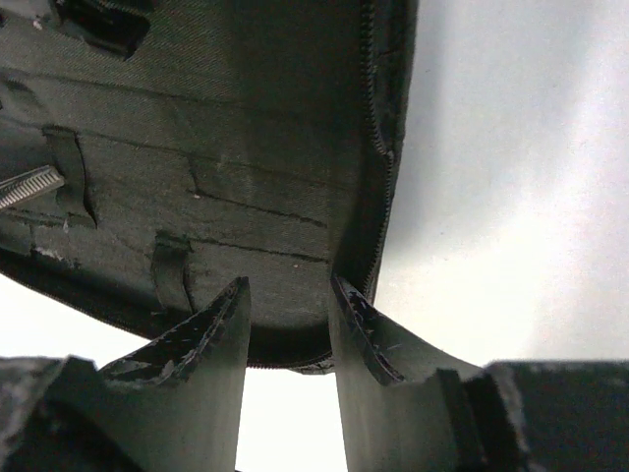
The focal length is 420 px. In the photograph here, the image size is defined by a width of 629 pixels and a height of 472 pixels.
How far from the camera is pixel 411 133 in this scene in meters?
0.122

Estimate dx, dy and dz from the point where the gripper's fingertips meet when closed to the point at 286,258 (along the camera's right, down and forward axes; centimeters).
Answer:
(-0.2, -1.0, 0.5)

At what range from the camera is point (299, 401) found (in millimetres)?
191

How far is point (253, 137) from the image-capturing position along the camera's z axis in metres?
0.134

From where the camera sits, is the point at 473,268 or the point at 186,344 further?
the point at 473,268

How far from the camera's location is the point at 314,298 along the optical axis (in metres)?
0.161

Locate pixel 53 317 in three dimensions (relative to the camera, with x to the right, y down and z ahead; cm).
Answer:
(-15.0, 4.7, 23.3)

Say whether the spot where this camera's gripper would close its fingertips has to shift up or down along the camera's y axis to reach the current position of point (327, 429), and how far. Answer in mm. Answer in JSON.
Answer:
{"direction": "down", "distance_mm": 71}

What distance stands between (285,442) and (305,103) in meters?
0.166

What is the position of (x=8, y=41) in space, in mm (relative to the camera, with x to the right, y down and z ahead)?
(-107, -68, 141)

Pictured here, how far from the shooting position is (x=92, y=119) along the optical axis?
150 mm

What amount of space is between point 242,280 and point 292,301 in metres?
0.034

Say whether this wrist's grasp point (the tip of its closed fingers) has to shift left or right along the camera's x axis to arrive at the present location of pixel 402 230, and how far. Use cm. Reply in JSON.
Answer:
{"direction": "right", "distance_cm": 3.7}

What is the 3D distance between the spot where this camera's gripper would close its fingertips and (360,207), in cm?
3.8

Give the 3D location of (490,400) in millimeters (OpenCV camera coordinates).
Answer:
(15, 14, 37)

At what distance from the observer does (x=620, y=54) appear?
9.9 cm

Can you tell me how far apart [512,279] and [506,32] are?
6.9 centimetres

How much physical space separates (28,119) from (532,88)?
175mm

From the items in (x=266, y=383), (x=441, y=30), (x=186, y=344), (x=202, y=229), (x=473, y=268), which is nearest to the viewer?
(x=186, y=344)

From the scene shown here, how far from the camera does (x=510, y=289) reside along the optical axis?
13.3 centimetres

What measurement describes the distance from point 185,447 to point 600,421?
53mm

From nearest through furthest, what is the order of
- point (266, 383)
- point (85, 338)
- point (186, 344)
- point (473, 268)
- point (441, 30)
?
point (186, 344) < point (441, 30) < point (473, 268) < point (266, 383) < point (85, 338)

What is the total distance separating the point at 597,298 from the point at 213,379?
0.111 meters

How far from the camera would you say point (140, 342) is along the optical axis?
0.214m

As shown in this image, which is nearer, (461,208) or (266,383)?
(461,208)

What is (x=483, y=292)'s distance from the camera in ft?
0.448

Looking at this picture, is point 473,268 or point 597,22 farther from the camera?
point 473,268
